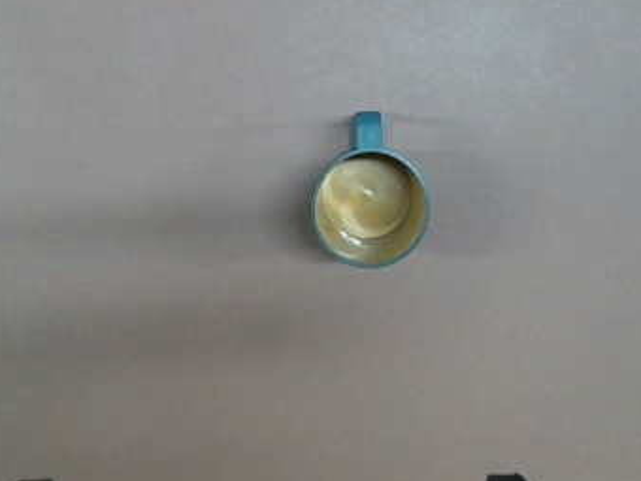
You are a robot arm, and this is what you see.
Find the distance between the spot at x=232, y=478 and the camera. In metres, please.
0.635m.
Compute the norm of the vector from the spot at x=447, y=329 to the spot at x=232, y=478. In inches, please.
8.9in.
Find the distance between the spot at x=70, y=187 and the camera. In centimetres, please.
59.7cm.
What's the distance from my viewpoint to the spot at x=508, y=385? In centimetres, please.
60.8cm.
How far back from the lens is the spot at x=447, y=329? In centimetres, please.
60.2cm.
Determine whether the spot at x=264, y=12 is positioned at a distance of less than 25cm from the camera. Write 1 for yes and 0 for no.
0
